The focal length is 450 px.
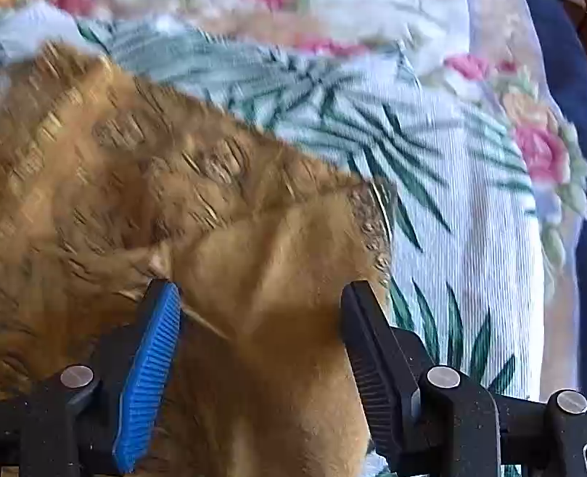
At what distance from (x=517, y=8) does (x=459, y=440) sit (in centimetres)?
96.7

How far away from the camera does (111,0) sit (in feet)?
1.974

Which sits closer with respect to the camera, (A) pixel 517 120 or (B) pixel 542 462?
(B) pixel 542 462

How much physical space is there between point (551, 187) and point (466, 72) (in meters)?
0.221

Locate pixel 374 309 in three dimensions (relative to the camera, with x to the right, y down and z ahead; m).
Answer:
(0.019, 0.017, 0.104)

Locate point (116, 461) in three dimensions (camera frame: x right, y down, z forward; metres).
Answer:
(-0.027, 0.036, 0.061)

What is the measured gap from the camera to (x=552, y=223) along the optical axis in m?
0.470

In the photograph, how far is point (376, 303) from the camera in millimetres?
107

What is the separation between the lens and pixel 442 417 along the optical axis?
0.242 ft

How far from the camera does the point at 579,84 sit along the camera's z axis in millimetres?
640

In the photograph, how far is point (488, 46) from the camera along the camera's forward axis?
0.652 m

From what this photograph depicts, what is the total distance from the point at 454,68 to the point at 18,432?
67.2 cm

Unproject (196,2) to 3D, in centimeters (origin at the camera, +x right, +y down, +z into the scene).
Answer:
(-14.9, -36.5, 61.7)

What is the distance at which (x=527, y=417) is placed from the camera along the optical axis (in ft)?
0.240

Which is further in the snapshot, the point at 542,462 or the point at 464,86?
the point at 464,86

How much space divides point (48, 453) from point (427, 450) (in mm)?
60

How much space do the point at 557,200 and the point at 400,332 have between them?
503 mm

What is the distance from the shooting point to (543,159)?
0.523 m

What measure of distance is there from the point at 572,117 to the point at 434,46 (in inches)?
9.80

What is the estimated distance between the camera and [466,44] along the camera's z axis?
0.642 m
